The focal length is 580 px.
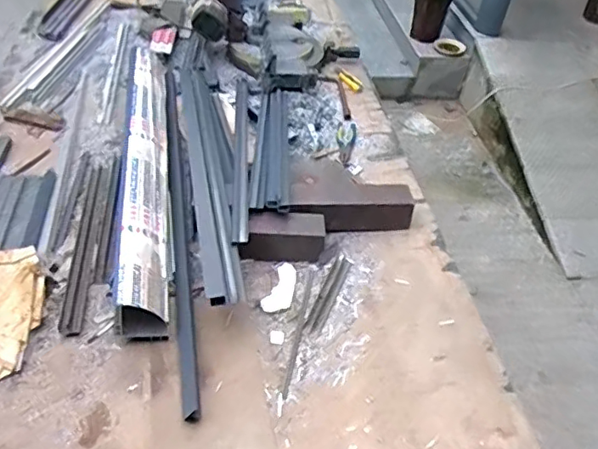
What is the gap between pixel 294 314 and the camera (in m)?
1.227

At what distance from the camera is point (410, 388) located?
1102 mm

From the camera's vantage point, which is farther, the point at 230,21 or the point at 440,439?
the point at 230,21

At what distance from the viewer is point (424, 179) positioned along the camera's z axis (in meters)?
2.873

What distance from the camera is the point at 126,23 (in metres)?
2.090

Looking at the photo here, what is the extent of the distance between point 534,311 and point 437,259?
3.401 ft

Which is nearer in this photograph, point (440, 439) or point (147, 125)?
point (440, 439)

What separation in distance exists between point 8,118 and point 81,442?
101.7cm

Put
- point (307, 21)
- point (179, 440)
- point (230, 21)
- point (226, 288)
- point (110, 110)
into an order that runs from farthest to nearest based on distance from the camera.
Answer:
1. point (307, 21)
2. point (230, 21)
3. point (110, 110)
4. point (226, 288)
5. point (179, 440)

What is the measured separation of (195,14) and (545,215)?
1.752m

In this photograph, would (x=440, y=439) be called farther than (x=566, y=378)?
No

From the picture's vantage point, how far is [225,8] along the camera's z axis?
192.1 cm

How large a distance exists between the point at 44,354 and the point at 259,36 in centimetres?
131.6

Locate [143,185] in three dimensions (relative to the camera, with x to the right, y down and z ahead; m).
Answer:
(-0.352, -0.087, 1.316)

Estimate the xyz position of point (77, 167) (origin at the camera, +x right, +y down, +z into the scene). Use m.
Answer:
(-0.569, -0.145, 1.497)

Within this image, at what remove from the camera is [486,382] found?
1111 mm

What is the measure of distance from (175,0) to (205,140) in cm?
87.6

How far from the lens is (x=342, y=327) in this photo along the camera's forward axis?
120.9cm

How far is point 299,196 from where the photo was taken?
1.375 metres

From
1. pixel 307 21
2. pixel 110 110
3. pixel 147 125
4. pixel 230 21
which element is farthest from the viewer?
pixel 307 21

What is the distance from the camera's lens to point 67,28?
2028 mm

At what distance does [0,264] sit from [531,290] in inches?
74.49

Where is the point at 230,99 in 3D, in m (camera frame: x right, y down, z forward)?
(-0.216, -0.396, 1.844)
